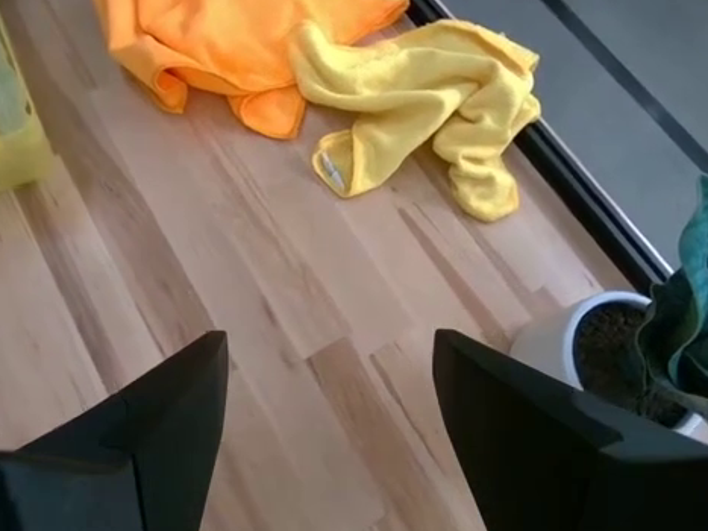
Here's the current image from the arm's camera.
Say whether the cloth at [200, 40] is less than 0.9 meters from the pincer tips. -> Yes.
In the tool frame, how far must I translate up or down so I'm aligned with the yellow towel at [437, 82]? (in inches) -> 2.2 inches up.
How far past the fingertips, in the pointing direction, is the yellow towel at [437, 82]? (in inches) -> About 13.8 inches.
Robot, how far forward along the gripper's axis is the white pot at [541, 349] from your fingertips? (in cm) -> About 20.1 centimeters.
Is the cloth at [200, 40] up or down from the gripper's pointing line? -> Up.
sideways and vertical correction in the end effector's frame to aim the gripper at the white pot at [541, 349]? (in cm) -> 16.4 centimeters right, 11.8 centimeters down.
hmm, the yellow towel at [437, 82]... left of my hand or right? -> Right.
